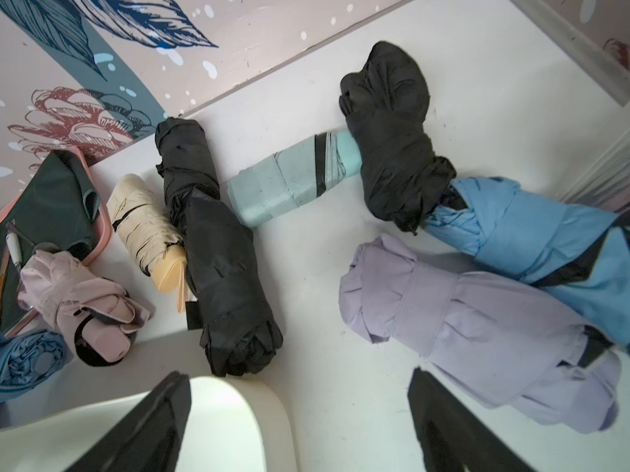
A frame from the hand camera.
The lavender umbrella @ x=490, y=334 has a depth from the camera of 180 mm.
From where the picture was taken, the blue umbrella @ x=551, y=245 is about 192 mm away.
Between the surface at x=138, y=196 and the surface at x=467, y=259, the lens is nearest to the surface at x=467, y=259.
Between the surface at x=440, y=163 and the surface at x=495, y=131, the one more in the foreground is the surface at x=440, y=163.
The depth of the surface at x=354, y=24 is 432 mm.
The surface at x=419, y=198 is at a depth of 223 mm.
The distance between the lens and the surface at x=418, y=35 is 362 mm.
